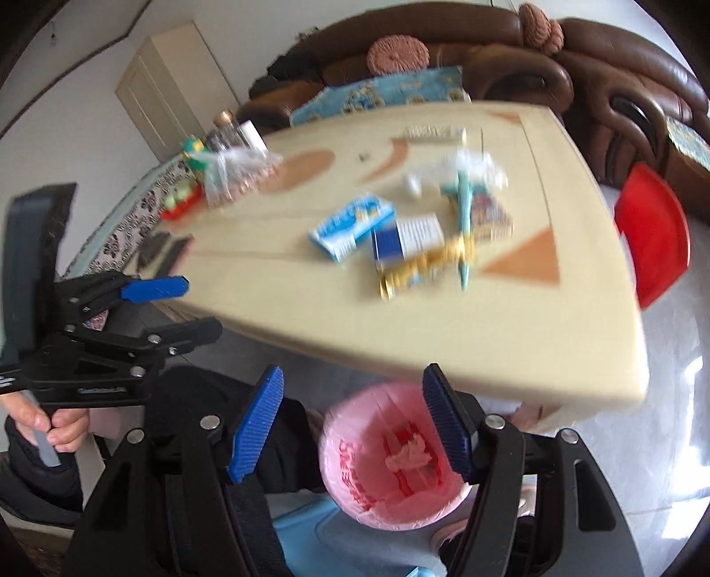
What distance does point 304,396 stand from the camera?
0.778m

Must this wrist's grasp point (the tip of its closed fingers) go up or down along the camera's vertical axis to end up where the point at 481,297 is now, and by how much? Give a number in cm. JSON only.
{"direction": "up", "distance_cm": 3.9}

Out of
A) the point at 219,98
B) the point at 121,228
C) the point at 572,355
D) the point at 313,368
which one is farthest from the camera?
the point at 219,98

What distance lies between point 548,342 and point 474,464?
211mm

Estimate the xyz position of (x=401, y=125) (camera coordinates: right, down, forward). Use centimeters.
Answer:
(12.6, -44.4, 58.4)

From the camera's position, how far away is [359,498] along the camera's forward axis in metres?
0.380

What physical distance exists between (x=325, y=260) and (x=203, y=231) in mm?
407

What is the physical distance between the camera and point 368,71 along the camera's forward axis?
1.235m

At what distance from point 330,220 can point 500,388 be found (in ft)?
1.005

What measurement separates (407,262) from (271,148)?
77.9 centimetres

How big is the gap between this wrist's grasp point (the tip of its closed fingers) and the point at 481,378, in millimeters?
152

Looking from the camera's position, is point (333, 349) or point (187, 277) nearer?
point (333, 349)

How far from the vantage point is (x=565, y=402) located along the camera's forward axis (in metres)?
0.181

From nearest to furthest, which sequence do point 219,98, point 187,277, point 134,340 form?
point 134,340 → point 187,277 → point 219,98

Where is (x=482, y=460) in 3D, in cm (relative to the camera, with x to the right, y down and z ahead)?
(4.0, 4.9, 6.5)

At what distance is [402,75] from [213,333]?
1549 mm

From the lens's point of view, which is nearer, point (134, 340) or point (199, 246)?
point (134, 340)

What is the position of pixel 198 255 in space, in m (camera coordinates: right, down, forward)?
(-0.337, -0.096, 0.526)

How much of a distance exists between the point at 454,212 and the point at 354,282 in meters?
0.171

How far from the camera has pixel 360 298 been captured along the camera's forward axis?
0.314 meters

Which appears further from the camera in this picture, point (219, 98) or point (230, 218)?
point (219, 98)

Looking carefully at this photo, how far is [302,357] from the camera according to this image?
2.821 feet

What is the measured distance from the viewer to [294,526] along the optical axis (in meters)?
0.374

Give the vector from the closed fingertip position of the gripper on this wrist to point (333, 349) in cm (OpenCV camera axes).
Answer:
(-2.1, 1.8, 16.5)

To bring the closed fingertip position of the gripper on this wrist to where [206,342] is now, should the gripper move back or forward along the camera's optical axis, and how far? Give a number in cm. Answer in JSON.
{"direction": "forward", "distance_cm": 2.6}

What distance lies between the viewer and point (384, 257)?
30.9 centimetres

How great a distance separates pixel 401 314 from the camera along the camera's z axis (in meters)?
0.285
